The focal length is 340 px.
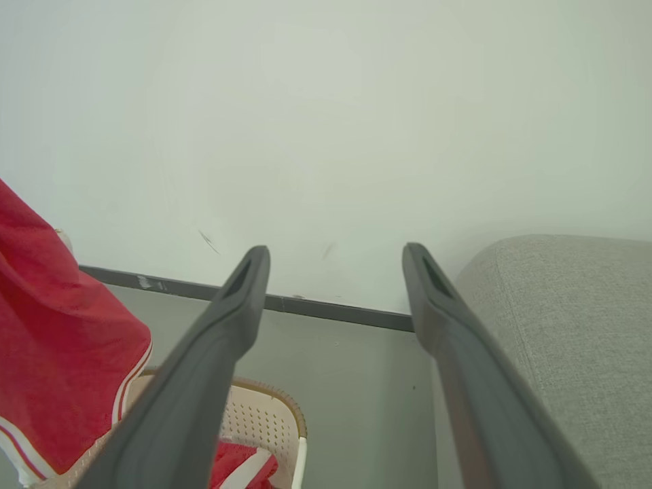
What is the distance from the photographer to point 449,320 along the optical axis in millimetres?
74

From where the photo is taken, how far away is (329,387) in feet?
1.99

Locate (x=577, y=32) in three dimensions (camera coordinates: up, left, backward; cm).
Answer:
(23.8, -28.3, -36.8)

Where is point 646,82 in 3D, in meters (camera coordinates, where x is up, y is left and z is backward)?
(0.188, -0.372, -0.379)

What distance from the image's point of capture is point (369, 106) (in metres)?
0.47

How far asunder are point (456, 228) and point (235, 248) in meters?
0.42

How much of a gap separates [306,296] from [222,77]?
0.44m

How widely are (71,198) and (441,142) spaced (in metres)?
0.75

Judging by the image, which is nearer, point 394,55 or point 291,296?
point 394,55

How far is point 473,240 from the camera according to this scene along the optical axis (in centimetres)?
55.1

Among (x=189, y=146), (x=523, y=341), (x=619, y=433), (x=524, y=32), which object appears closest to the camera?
(x=619, y=433)

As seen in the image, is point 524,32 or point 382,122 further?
point 382,122

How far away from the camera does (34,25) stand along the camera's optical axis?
1.642ft

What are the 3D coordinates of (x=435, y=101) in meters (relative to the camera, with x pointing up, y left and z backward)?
(0.190, -0.146, -0.444)

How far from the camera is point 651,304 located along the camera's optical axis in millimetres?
276

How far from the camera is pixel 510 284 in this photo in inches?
13.50

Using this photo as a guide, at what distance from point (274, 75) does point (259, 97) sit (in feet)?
0.14

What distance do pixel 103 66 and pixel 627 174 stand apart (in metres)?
0.79

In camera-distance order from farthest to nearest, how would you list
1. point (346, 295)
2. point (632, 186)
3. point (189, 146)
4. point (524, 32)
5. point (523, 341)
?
point (346, 295)
point (189, 146)
point (632, 186)
point (524, 32)
point (523, 341)

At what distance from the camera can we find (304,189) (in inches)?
22.28

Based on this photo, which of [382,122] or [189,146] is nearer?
[382,122]

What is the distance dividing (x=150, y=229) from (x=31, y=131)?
0.29 m

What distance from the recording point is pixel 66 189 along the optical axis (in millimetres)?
689
